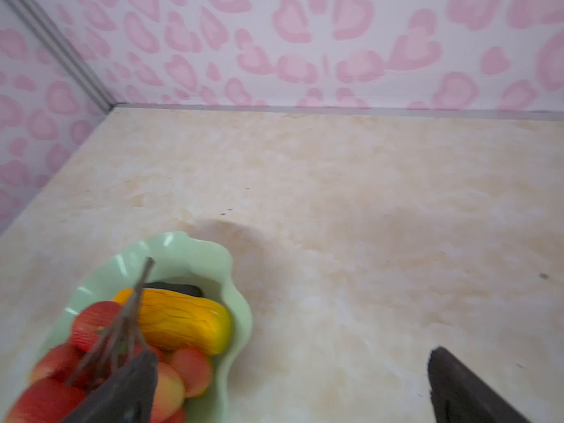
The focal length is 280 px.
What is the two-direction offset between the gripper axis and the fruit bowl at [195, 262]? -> left: 105 mm; down: 108 mm
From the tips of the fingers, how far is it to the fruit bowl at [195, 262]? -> 246 mm
